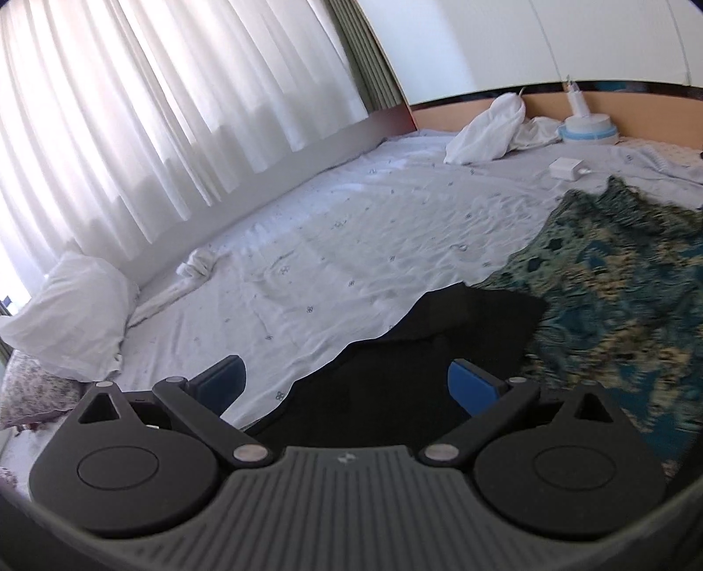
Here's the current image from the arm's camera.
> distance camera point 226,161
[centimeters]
122.3 centimeters
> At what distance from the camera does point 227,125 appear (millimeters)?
1178 millimeters
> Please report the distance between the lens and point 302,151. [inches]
52.1 inches
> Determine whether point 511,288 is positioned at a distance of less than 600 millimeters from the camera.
yes
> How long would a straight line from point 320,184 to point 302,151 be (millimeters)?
231 millimeters
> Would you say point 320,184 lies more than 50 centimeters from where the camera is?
yes
